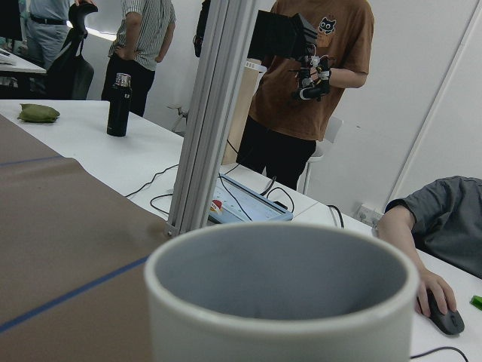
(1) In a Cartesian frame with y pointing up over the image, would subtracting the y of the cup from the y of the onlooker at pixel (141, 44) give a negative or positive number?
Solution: positive
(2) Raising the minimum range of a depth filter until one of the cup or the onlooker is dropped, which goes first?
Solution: the cup
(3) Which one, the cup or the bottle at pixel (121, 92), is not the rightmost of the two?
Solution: the bottle
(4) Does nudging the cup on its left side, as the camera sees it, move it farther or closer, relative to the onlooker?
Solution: farther
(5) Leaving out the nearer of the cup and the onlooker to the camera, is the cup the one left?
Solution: no
